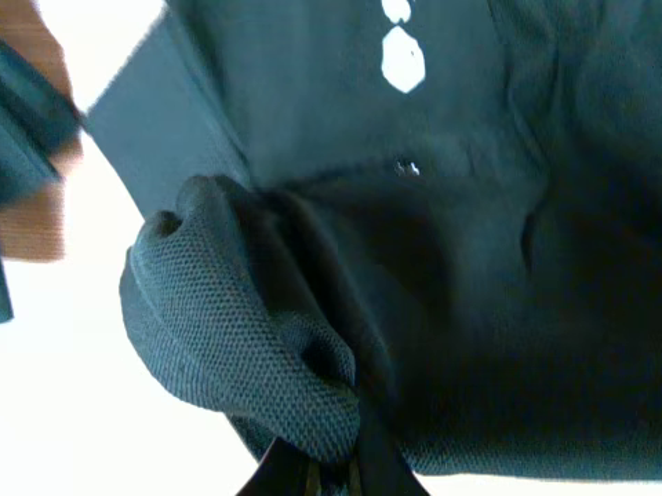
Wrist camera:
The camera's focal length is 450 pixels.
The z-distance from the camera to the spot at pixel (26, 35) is 8.4 in.
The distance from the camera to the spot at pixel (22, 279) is 10.0 in.
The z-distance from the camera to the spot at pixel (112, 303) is 10.4 in.
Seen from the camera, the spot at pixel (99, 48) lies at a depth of 8.6 in.
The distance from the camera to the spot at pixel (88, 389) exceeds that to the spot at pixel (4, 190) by 3.0 in.
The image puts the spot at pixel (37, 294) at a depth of 10.2 in.
